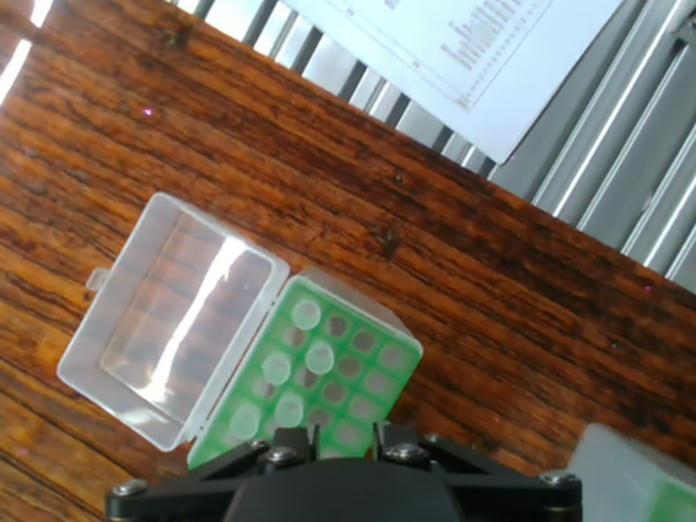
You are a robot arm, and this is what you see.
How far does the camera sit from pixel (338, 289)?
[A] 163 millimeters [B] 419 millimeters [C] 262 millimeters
[B] 419 millimeters
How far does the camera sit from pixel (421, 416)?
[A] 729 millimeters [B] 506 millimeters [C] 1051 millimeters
[B] 506 millimeters
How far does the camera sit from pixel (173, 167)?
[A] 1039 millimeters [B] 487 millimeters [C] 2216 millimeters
[B] 487 millimeters
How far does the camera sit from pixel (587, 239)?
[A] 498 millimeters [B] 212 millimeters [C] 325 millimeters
[A] 498 millimeters
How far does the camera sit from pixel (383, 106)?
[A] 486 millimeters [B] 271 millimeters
[A] 486 millimeters
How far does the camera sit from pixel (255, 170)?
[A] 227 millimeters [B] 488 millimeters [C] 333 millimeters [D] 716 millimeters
[B] 488 millimeters
